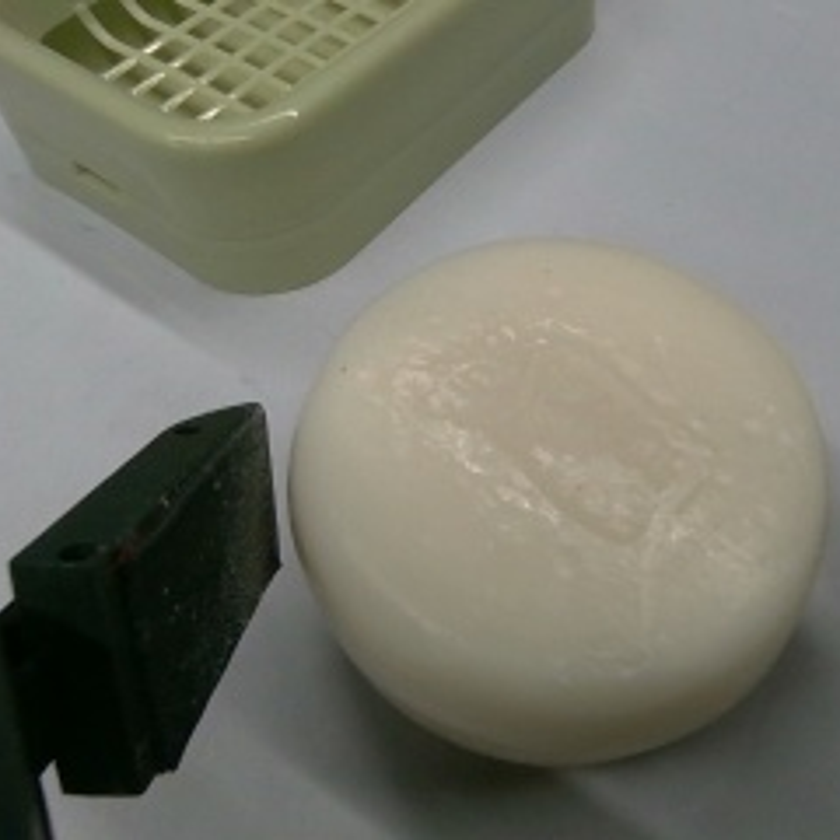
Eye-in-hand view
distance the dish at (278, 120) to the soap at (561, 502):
81 millimeters
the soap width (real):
61 millimeters
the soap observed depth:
83 millimeters
